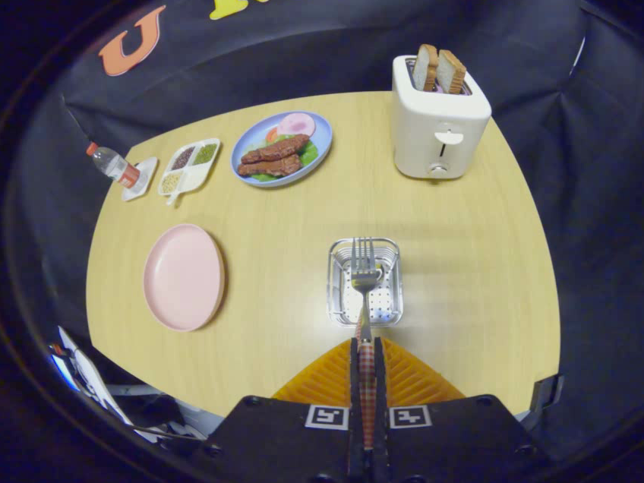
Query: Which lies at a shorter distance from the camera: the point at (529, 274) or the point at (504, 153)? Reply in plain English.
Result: The point at (529, 274) is in front.
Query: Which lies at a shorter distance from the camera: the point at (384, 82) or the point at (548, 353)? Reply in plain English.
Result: The point at (548, 353) is in front.
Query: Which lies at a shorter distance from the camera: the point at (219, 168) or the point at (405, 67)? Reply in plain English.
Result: The point at (405, 67) is in front.
